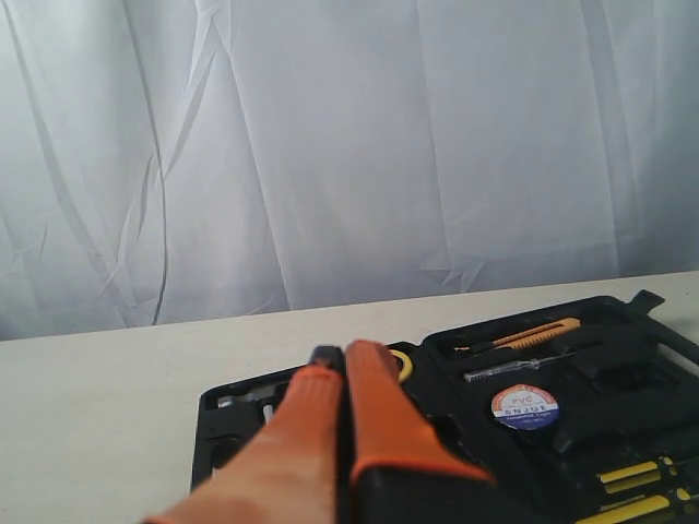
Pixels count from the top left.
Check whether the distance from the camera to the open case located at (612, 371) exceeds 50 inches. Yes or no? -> no
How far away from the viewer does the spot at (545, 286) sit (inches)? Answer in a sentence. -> From the viewpoint of this photo, the spot at (545, 286) is 26.8 inches away.
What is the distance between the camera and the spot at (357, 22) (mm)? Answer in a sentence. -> The spot at (357, 22) is at a depth of 653 millimetres.
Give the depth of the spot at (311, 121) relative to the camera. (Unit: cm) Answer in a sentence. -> In this image, the depth of the spot at (311, 121) is roughly 70.7 centimetres.
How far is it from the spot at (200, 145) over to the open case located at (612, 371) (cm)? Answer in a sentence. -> In the real scene, the spot at (200, 145) and the open case located at (612, 371) are separated by 56.5 centimetres, point to point.
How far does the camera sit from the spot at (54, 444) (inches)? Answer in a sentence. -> The z-distance from the camera to the spot at (54, 444) is 19.4 inches.
